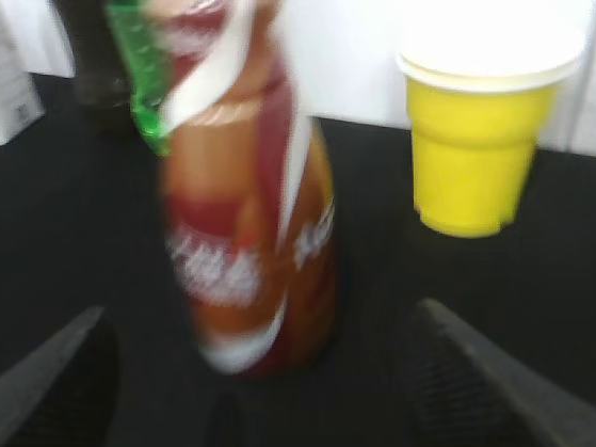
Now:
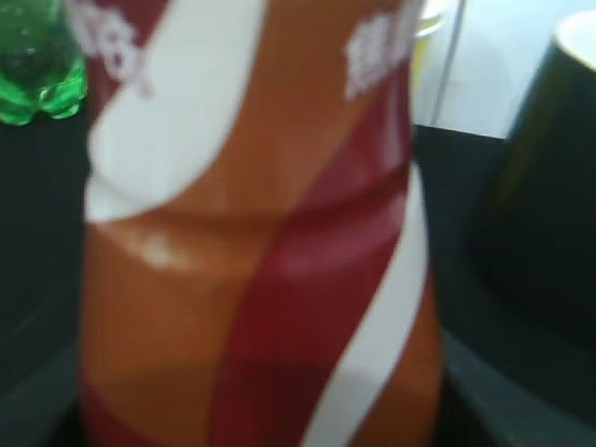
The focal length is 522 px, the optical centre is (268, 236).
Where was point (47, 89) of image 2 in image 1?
hidden
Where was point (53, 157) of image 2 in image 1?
hidden
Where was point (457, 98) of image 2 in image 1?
out of view
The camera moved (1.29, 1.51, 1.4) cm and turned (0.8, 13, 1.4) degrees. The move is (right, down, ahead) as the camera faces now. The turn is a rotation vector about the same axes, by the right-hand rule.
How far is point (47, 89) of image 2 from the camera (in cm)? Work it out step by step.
Same point in image 1: hidden, so can't triangulate
Depth by eye ≈ 31.0 cm
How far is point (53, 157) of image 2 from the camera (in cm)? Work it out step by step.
Same point in image 1: hidden, so can't triangulate
Depth by eye ≈ 32.1 cm
